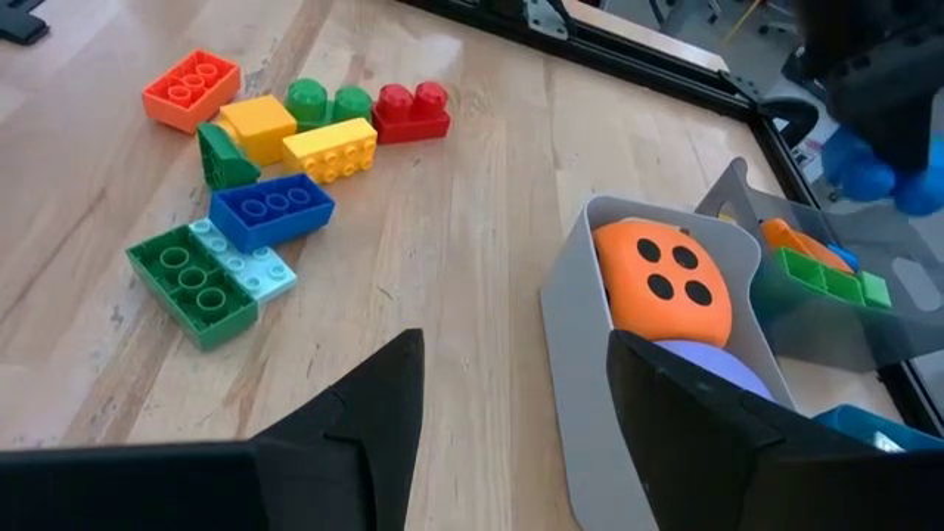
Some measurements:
Stitching this image onto the right end of a panorama, would the green brick @ 214,310 sit nearer the stitch line than the far edge? Answer in JSON. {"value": "yes"}
If a gradient fades the image to black at its bottom edge, which of the green brick @ 214,310 or the blue brick @ 270,211 would be dimmed more? Answer in JSON. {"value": "the green brick"}
A scan reads the image's pixels row by row starting from the top. Which does it reach first, the blue brick @ 270,211 or the green brick @ 214,310? Answer in JSON. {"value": "the blue brick"}
After a quarter turn to the left, which edge would the green brick @ 214,310 be closer to, the top or bottom? Answer in JSON. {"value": "bottom"}
